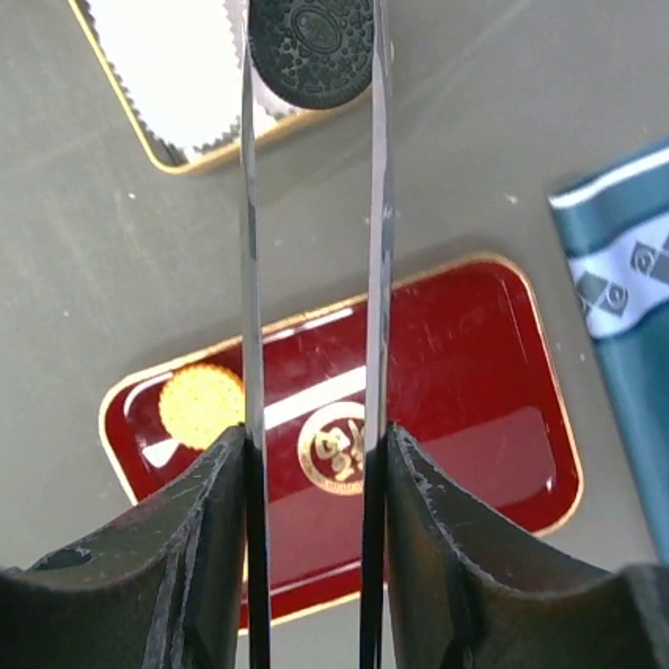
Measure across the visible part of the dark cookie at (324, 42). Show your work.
Real span ~ 4.1 cm
Endpoints: (250, 42), (372, 42)
Span in the image = 372 - 250 = 122 px
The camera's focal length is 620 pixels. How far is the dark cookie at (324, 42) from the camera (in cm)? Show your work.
Depth = focal length * real span / span in the image = 620 * 4.1 / 122 = 20.8 cm
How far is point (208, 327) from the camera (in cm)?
33.5
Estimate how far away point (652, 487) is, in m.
0.358
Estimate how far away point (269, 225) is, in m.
0.322
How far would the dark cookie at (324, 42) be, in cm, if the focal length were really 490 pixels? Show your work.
Depth = focal length * real span / span in the image = 490 * 4.1 / 122 = 16.5 cm
